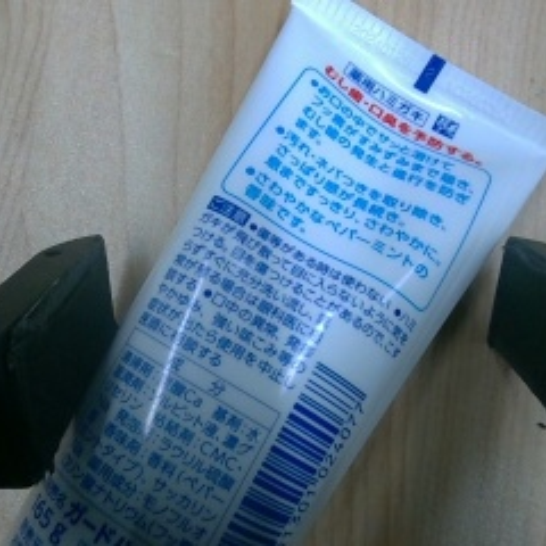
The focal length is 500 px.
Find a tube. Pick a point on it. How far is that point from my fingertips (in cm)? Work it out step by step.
Where the fingertips would meet: at (312, 282), depth ≈ 11.2 cm
Tube: at (381, 164), depth ≈ 9.2 cm
Ahead = object depth - fingertip depth = 9.2 - 11.2 = -2.0 cm
Right of the fingertips ≈ 1.1 cm
Down from the fingertips ≈ -2.2 cm
Distance = sqrt(ahead^2 + right^2 + down^2) = sqrt((-2.0)^2 + 1.1^2 + (-2.2)^2) = 3.2 cm
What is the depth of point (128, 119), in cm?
10.6
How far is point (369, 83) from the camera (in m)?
0.09
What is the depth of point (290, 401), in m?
0.09
